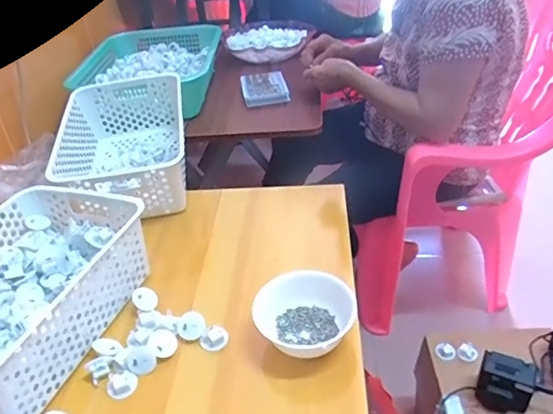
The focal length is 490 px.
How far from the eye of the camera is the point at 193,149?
1.13m

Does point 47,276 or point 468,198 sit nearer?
point 47,276

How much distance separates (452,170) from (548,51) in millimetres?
365

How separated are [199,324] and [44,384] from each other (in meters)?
0.17

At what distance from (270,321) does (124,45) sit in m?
0.92

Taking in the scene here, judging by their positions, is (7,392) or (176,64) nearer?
(7,392)

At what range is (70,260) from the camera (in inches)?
25.66

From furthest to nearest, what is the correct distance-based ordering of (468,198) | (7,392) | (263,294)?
1. (468,198)
2. (263,294)
3. (7,392)

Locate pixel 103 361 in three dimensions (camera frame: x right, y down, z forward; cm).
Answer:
(-19.5, 17.5, 55.8)

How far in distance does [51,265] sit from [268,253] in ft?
0.96

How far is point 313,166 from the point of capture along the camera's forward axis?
4.541ft

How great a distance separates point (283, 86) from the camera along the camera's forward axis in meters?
1.09

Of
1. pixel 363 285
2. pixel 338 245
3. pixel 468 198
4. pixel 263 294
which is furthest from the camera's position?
pixel 363 285

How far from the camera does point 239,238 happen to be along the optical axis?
73.7 centimetres

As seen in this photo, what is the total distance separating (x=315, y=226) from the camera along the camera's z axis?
76.4 cm

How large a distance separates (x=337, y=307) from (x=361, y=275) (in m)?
0.60

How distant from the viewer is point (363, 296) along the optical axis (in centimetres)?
119.8

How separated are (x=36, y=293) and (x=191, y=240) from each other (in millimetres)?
261

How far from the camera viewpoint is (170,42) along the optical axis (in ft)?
4.16

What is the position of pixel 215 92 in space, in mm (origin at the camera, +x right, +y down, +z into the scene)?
(-151, -279, 1207)

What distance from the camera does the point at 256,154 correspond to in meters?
1.52

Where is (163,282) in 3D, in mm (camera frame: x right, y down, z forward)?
(-175, 116, 764)
